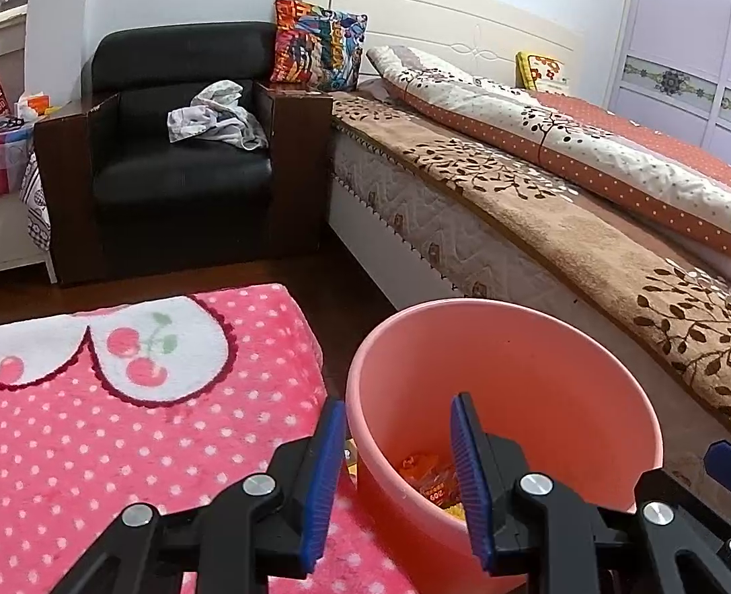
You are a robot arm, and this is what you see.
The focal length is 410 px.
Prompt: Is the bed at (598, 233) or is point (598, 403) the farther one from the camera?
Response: the bed at (598, 233)

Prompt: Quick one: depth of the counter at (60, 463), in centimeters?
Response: 19.6 cm

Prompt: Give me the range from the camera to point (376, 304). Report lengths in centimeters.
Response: 121.6 cm

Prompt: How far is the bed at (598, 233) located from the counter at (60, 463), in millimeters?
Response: 704 mm

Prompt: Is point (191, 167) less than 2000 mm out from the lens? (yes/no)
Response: yes

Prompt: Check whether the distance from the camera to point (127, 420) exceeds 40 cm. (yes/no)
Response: no

